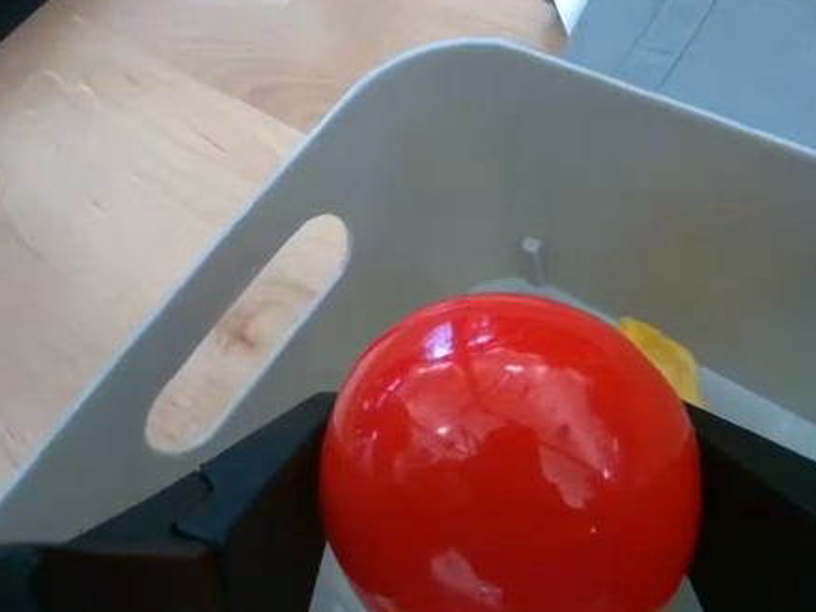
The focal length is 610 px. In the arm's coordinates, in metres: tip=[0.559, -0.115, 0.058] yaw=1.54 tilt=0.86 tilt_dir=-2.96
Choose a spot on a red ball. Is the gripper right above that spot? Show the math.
Red ball: at (508, 469)
Going straight down, the gripper lands at: (501, 426)
Offset right in the picture ~ 0.006 m
Offset up in the picture ~ -0.017 m
Picture right, in the arm's axes = (cos(yaw), sin(yaw)) = (cos(1.54), sin(1.54)) = (0.031, 1.000)
Picture up, in the arm's axes = (-sin(yaw), cos(yaw)) = (-1.000, 0.031)
Move = offset right * picture right + offset up * picture up = 0.006 * (0.031, 1.000) + (-0.017) * (-1.000, 0.031) = (0.017, 0.005) m
Goal = tip + move = (0.559, -0.115) + (0.017, 0.005) = (0.576, -0.110) m
Length of the move = sqrt(0.017**2 + 0.005**2) = 0.018 m
Lined up (within 0.02 m)? 0.018 < 0.02, so yes
